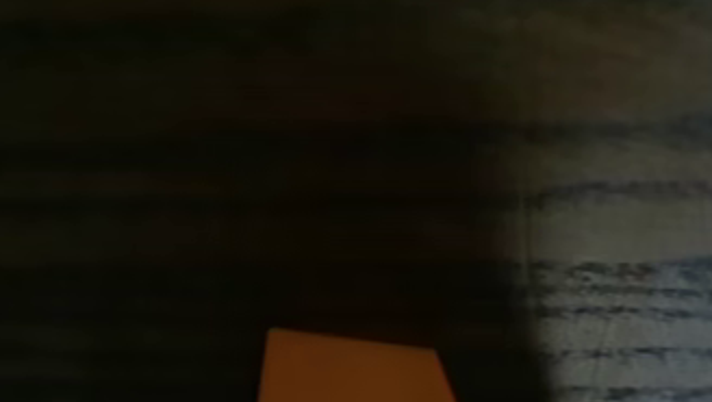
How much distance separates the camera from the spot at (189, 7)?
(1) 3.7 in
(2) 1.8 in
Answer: (1)
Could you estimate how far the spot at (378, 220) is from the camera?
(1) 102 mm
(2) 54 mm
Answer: (1)
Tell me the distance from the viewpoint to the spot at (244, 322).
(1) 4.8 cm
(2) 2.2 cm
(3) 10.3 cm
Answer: (3)
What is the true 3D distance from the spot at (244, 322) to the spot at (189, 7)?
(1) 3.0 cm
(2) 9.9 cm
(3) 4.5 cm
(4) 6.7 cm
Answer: (3)
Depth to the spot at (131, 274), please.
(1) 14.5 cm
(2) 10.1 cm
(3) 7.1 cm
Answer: (2)
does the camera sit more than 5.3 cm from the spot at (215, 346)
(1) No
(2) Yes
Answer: (2)
